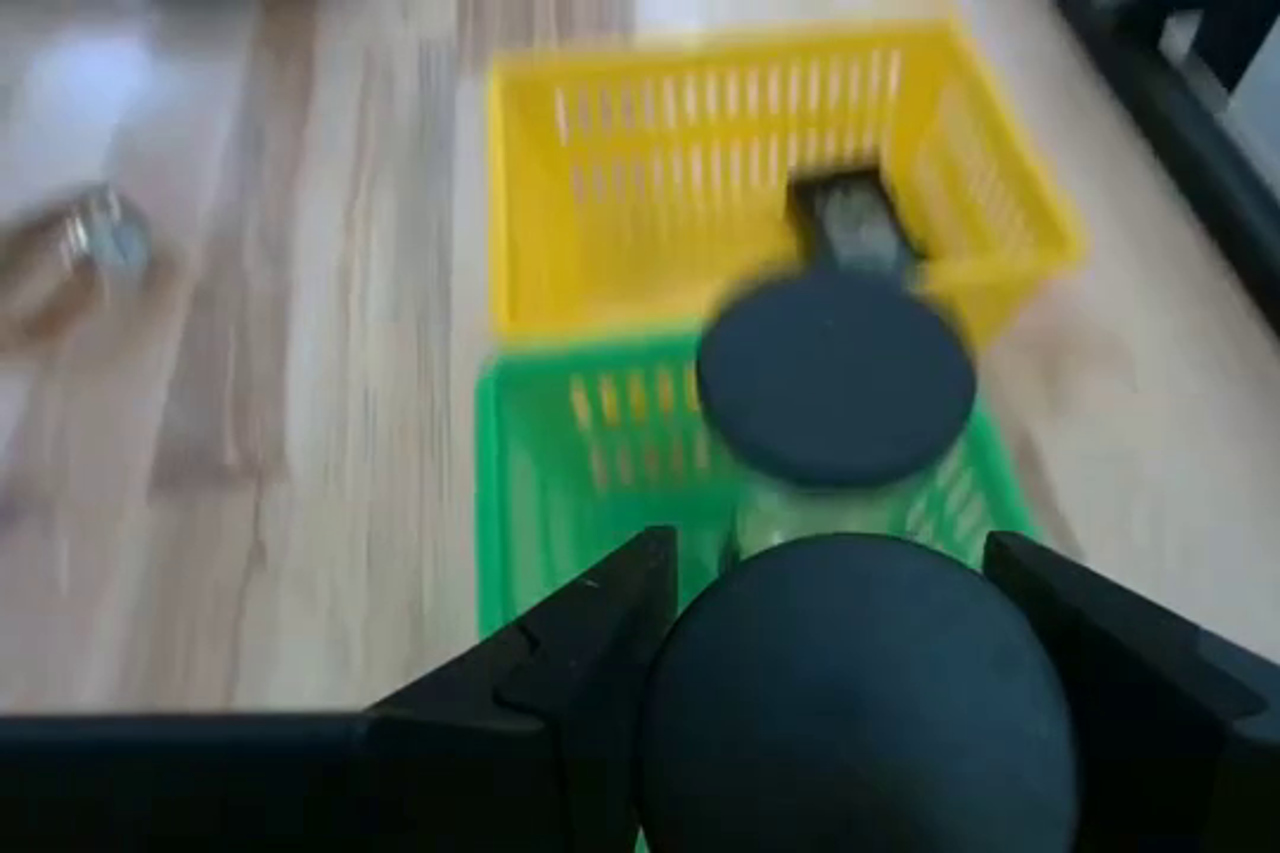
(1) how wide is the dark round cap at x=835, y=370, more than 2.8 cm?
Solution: Yes
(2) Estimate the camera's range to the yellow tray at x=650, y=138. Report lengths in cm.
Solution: It's roughly 26.2 cm from the lens.
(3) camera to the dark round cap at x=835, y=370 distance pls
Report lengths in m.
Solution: 0.124 m, roughly.
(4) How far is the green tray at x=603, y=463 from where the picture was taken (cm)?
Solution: About 20.8 cm.
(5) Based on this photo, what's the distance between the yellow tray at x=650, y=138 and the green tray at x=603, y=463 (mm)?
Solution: 121 mm or so.
